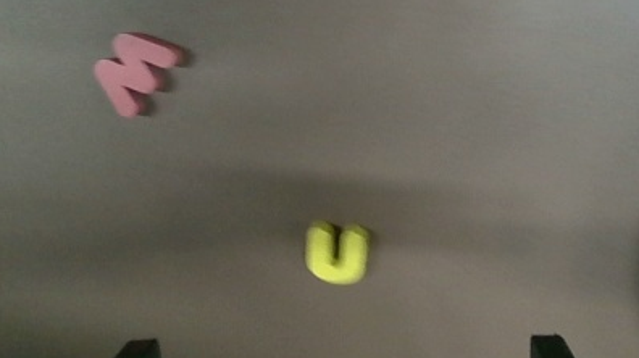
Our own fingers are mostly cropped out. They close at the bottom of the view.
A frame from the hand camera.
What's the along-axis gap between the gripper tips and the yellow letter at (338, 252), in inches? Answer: 4.1
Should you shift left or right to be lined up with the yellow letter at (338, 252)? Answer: left
